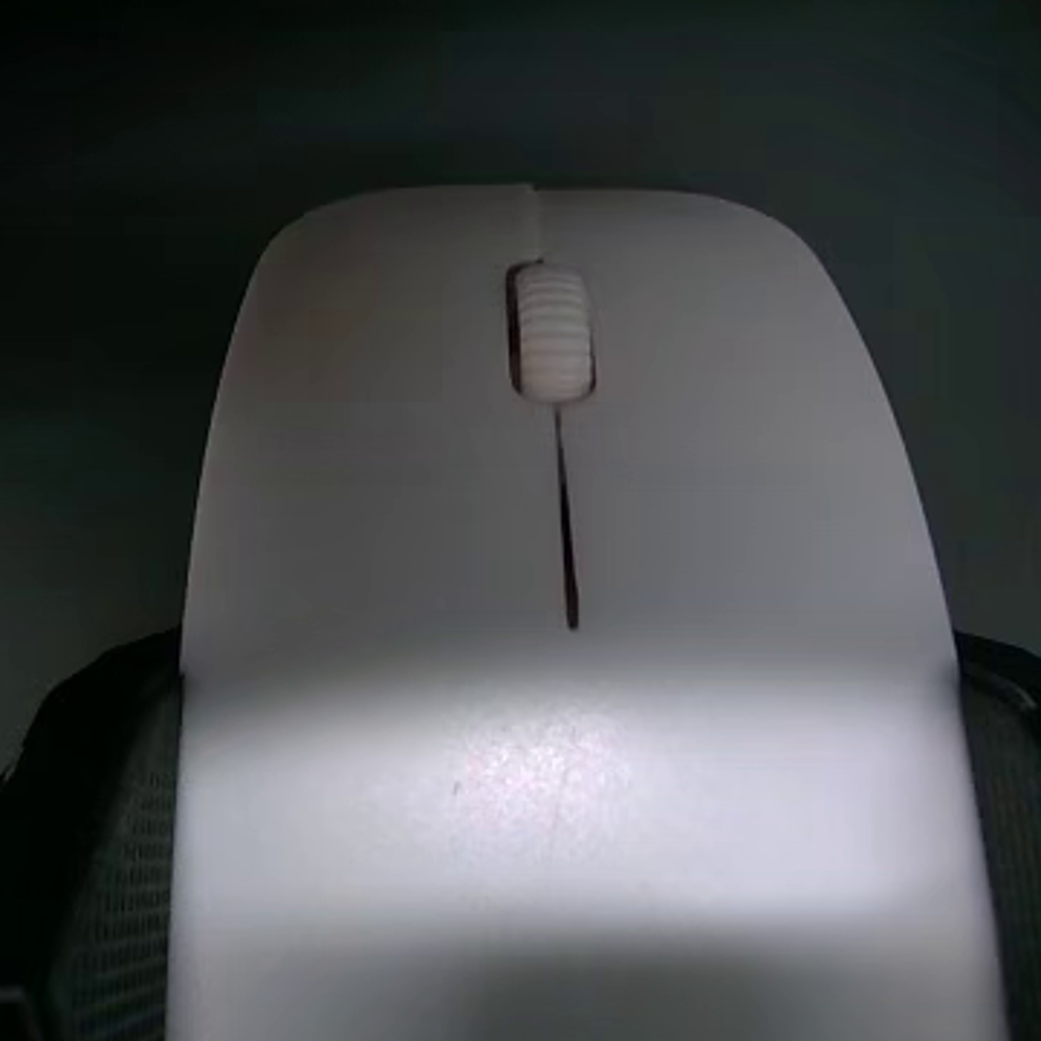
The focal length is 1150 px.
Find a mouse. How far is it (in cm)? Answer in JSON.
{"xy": [579, 889], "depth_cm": 7.5}
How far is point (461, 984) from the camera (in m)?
0.073
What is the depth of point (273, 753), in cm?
7.8
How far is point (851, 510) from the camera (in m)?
0.087
